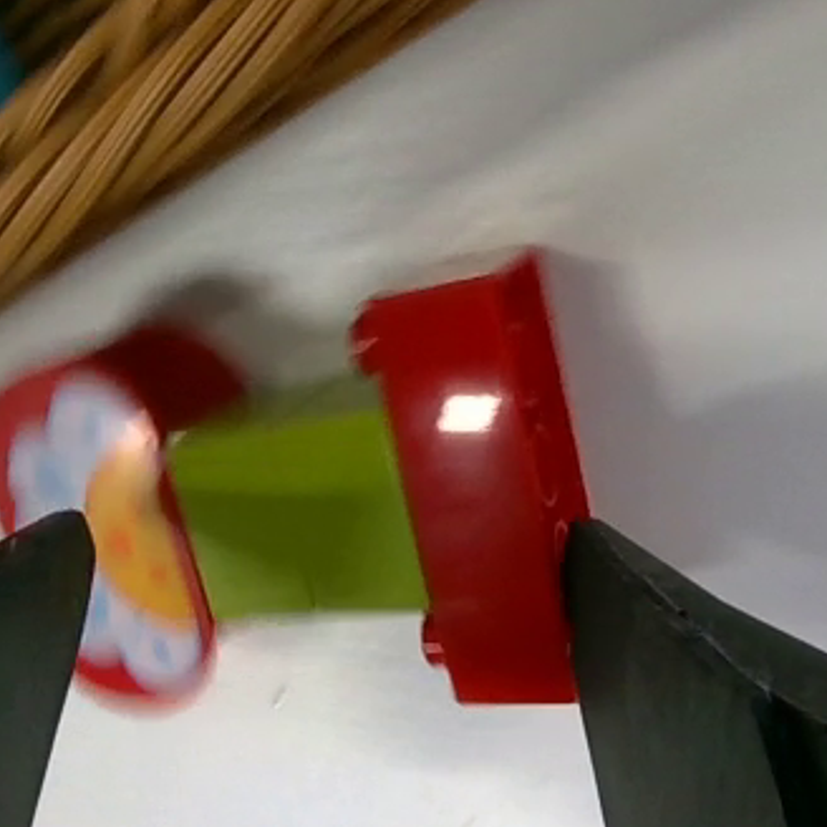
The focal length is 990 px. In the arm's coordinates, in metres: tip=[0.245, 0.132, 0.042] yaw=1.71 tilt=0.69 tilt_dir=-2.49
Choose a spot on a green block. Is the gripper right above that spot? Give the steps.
Green block: pixel (291, 495)
Spot straight below the gripper: (325, 536)
Error right in the image ≈ -0.005 m
Error up in the image ≈ 0.006 m
Image right, in the arm's axes = (cos(yaw), sin(yaw)) = (cos(1.71), sin(1.71)) = (-0.139, 0.990)
Image up, in the arm's axes = (-sin(yaw), cos(yaw)) = (-0.990, -0.139)
Move = error right * image right + error up * image up = -0.005 * (-0.139, 0.990) + 0.006 * (-0.990, -0.139) = (-0.005, -0.006) m
Goal = tip + move = (0.245, 0.132) + (-0.005, -0.006) = (0.240, 0.126) m
Length of the move = sqrt((-0.005)^2 + (-0.006)^2) = 0.008 m
Lined up (within 0.02 m)? 0.008 < 0.02, so yes
